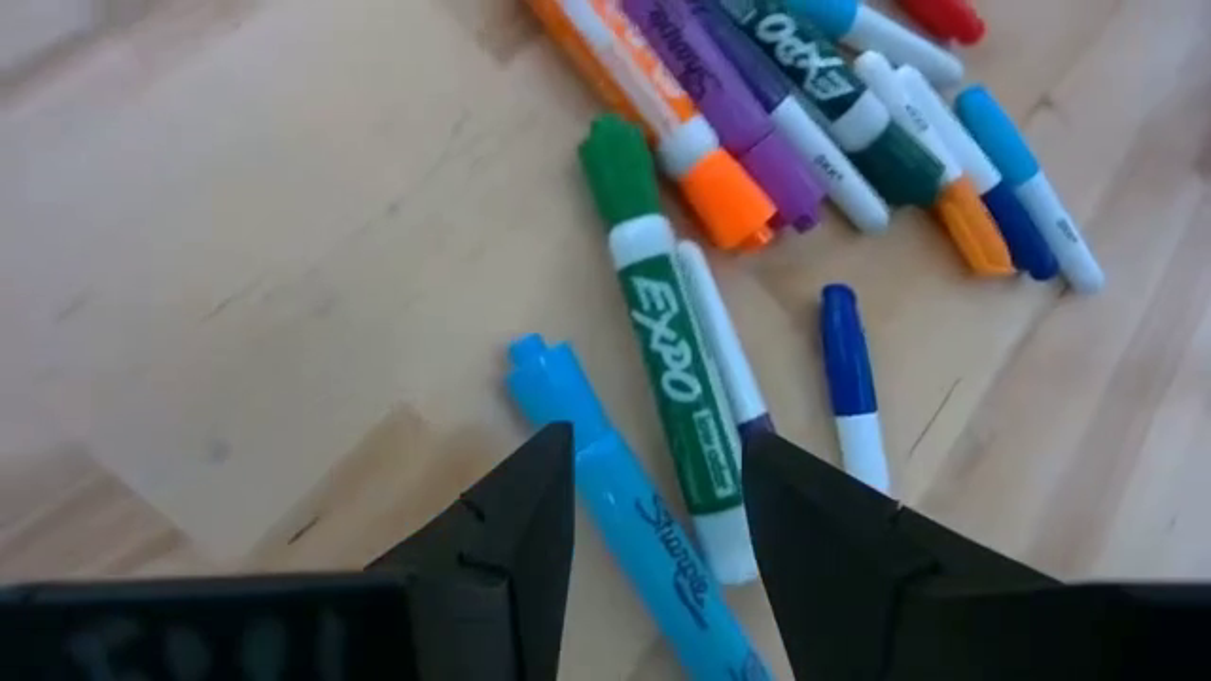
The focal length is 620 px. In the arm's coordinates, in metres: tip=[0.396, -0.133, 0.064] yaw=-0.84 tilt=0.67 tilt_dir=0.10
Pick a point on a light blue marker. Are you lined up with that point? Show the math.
Light blue marker: pixel (615, 492)
Spot straight below the gripper: (597, 453)
Error right in the picture ~ 0.004 m
Error up in the picture ~ -0.009 m
Picture right, in the arm's axes = (cos(yaw), sin(yaw)) = (cos(-0.84), sin(-0.84)) = (0.667, -0.745)
Picture up, in the arm's axes = (-sin(yaw), cos(yaw)) = (0.745, 0.667)
Move = error right * picture right + error up * picture up = 0.004 * (0.667, -0.745) + (-0.009) * (0.745, 0.667) = (-0.004, -0.009) m
Target = tip + move = (0.396, -0.133) + (-0.004, -0.009) = (0.392, -0.142) m
Length of the move = sqrt((-0.004)**2 + (-0.009)**2) = 0.010 m
Lined up (within 0.02 m)? 0.010 < 0.02, so yes
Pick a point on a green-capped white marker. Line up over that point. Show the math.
Green-capped white marker: pixel (666, 369)
Spot straight below the gripper: (597, 453)
Error right in the picture ~ 0.018 m
Error up in the picture ~ 0.020 m
Picture right, in the arm's axes = (cos(yaw), sin(yaw)) = (cos(-0.84), sin(-0.84)) = (0.667, -0.745)
Picture up, in the arm's axes = (-sin(yaw), cos(yaw)) = (0.745, 0.667)
Move = error right * picture right + error up * picture up = 0.018 * (0.667, -0.745) + 0.020 * (0.745, 0.667) = (0.027, 0.000) m
Target = tip + move = (0.396, -0.133) + (0.027, 0.000) = (0.423, -0.133) m
Length of the move = sqrt(0.027**2 + 0.000**2) = 0.027 m
Already lined up (within 0.02 m)? 0.027 >= 0.02, so no
